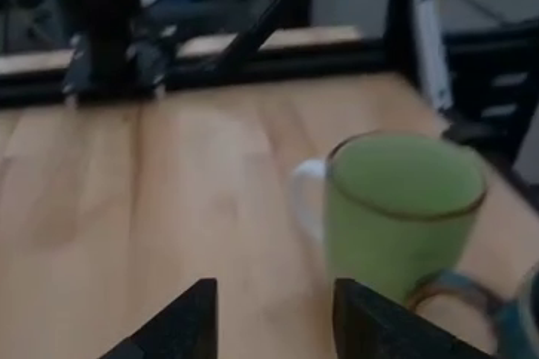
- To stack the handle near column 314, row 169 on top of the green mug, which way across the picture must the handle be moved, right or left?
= right
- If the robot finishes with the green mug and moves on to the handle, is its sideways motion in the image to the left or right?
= left
